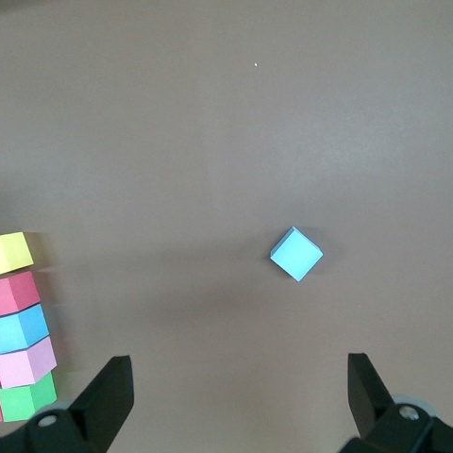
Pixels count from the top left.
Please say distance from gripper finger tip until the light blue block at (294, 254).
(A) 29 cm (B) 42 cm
B
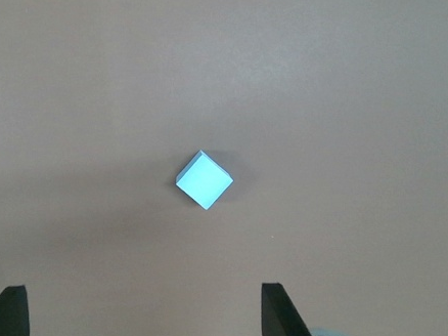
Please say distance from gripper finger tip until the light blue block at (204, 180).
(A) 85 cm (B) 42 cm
B
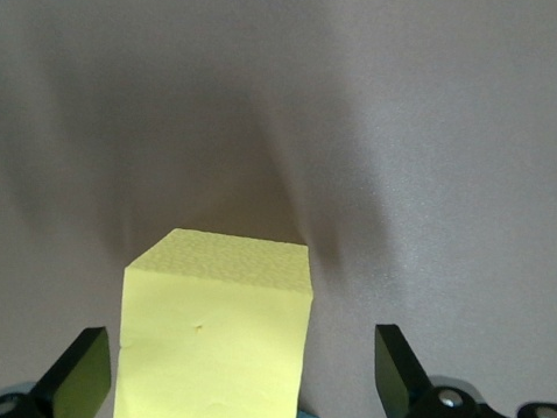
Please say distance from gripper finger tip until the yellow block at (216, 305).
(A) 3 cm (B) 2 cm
A
